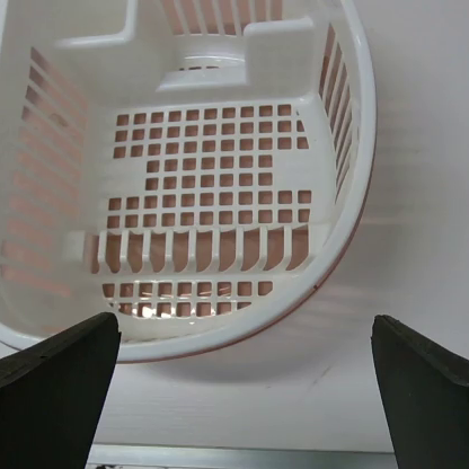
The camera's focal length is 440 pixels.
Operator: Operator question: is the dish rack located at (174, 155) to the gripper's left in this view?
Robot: yes
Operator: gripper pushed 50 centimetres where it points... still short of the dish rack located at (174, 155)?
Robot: no
